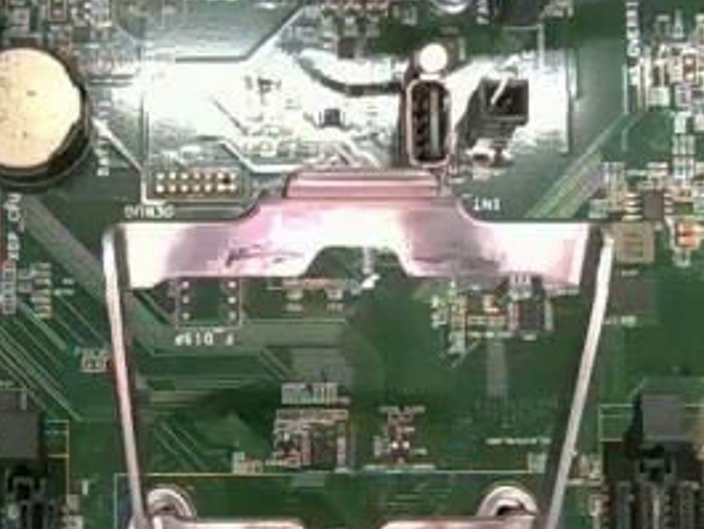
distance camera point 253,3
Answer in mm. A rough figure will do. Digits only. 182
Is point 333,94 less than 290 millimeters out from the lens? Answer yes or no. yes
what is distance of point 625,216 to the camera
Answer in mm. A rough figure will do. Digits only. 180
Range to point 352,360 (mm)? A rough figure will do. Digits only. 172
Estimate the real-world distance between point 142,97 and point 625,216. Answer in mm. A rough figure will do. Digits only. 83
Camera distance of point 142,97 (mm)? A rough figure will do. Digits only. 177
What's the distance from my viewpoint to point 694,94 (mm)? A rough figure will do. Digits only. 184
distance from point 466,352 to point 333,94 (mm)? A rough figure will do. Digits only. 48
